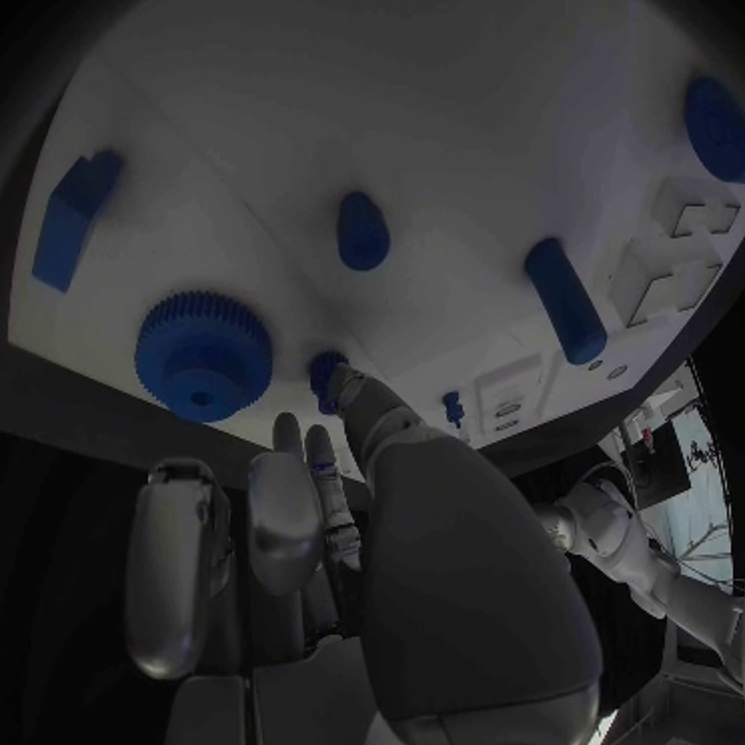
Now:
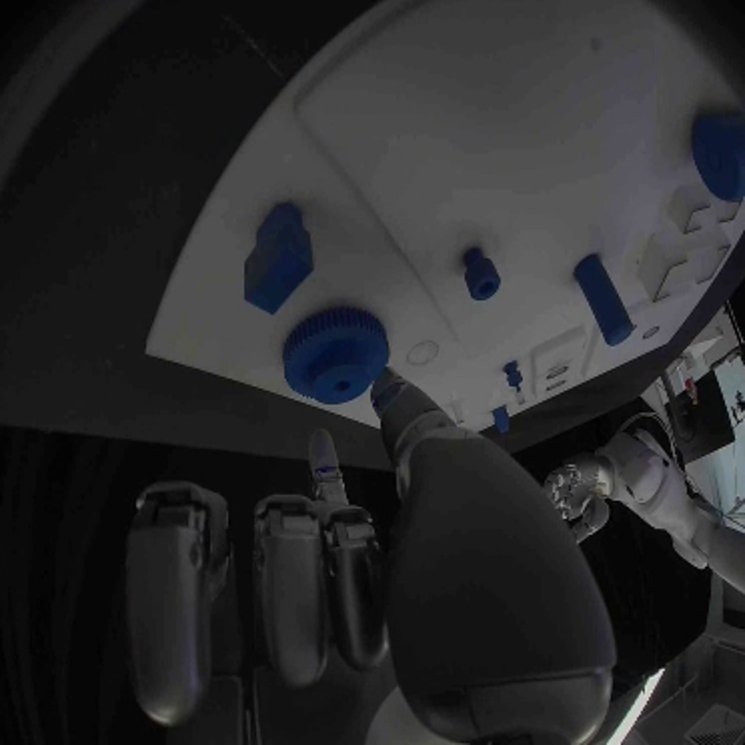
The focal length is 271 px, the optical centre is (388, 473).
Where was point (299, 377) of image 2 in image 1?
[153, 378]
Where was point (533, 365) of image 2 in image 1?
[479, 398]
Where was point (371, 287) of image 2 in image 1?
[231, 265]
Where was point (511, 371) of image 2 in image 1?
[451, 403]
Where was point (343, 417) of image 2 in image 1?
[237, 437]
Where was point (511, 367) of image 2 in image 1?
[451, 399]
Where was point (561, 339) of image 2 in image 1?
[512, 368]
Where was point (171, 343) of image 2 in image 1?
[24, 330]
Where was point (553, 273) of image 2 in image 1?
[496, 262]
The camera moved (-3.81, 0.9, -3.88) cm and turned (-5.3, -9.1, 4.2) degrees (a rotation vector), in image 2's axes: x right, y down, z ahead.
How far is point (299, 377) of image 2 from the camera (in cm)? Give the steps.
Match in image 1: (153, 378)
Lens distortion: too large to triangulate
Depth ≈ 13.6 cm
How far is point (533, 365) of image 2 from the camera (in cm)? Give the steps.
Match in image 1: (479, 398)
Lens distortion: too large to triangulate
Depth ≈ 22.6 cm
